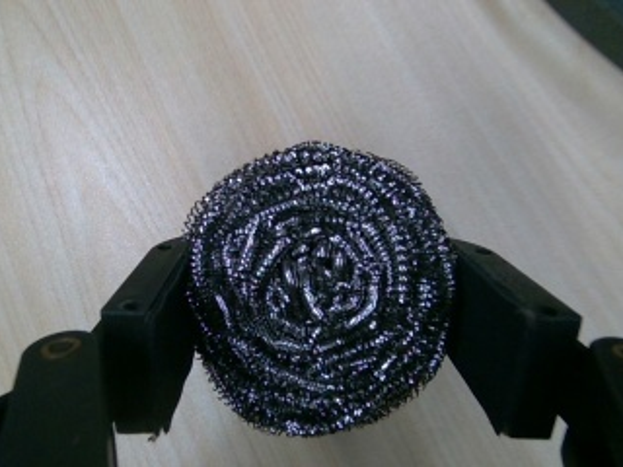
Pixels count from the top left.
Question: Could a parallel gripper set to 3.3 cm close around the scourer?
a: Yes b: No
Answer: b

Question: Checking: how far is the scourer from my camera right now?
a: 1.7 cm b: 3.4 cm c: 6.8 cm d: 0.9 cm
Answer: c

